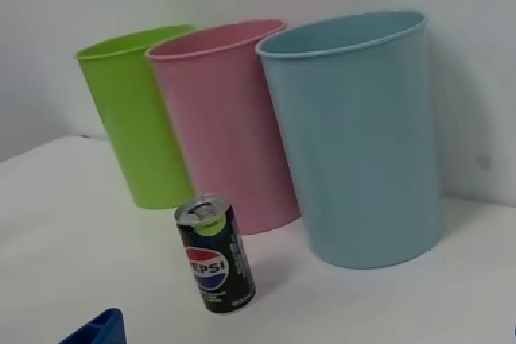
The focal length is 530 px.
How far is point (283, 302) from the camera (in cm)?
50.6
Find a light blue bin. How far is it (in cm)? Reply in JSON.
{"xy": [356, 136], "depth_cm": 46.5}
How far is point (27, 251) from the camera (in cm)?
69.5
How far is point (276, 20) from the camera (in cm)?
63.8
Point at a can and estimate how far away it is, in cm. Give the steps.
Location: (214, 254)
Edges: (197, 197), (235, 311)
Apparent size = √((235 - 197)² + (311 - 197)²) = 120 px
Real size ≈ 11.4 cm
Distance from the camera = focal length · real size / apparent size = 530 · 11.4 / 120 = 50.4 cm
